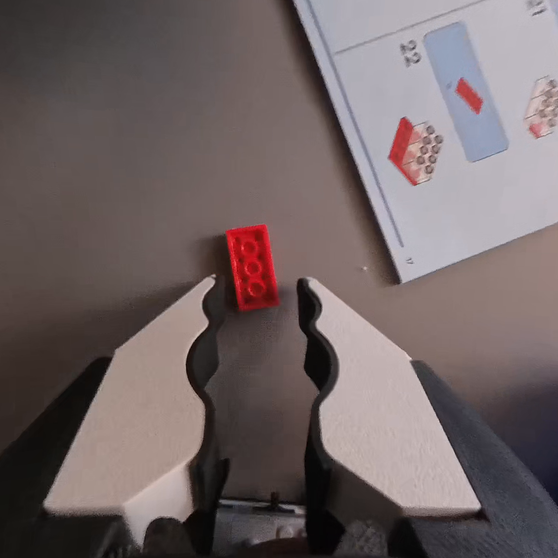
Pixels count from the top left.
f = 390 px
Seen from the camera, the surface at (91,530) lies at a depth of 0.06 m.
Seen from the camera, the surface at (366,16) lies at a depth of 0.17 m.
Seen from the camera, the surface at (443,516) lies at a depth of 0.06 m.
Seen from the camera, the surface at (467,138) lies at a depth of 0.17 m.
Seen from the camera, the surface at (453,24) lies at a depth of 0.17 m.
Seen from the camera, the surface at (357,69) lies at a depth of 0.17 m.
